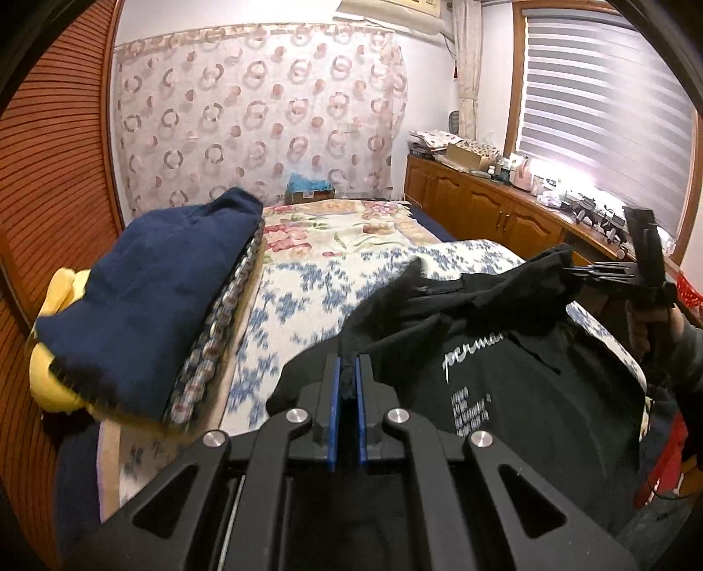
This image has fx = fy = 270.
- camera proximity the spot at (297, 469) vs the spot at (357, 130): spot at (297, 469)
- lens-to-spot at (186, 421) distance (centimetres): 14.1
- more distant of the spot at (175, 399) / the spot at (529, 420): spot at (529, 420)
